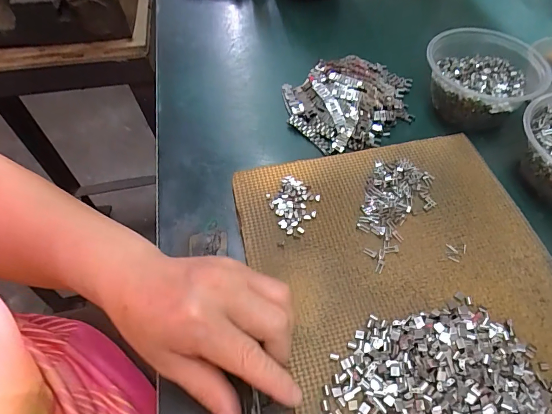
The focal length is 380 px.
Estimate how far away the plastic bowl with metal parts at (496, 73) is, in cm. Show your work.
Endpoints: (430, 79), (551, 79)
True span: about 14.5 cm
Span in pixels = 551 - 430 = 121 px
Distance from the camera = focal length * true span / span in pixels = 380 * 14.5 / 121 = 45.5 cm
